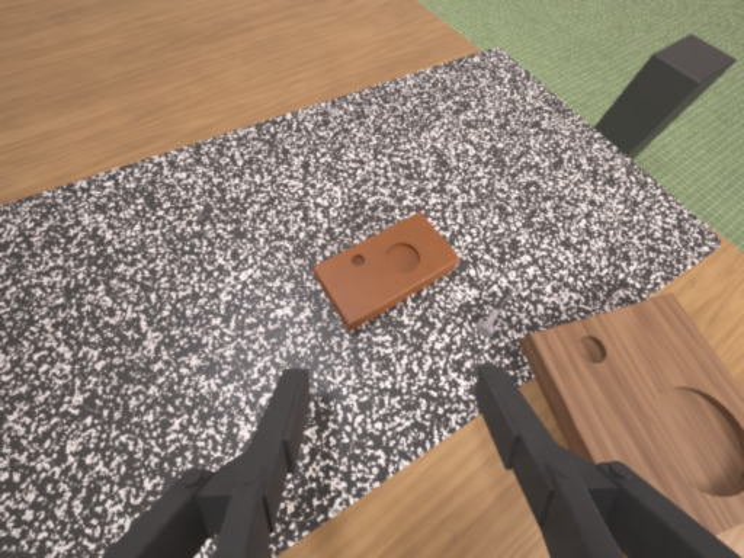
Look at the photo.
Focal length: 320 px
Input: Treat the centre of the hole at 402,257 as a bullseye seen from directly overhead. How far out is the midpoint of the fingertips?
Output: 7 centimeters
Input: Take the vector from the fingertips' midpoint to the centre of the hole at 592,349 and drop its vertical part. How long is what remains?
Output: 11 centimeters
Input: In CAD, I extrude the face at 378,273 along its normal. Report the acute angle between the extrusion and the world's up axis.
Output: 0°
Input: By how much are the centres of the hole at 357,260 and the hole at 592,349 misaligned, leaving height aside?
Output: 13 centimeters
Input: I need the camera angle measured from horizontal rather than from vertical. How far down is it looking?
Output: 65°
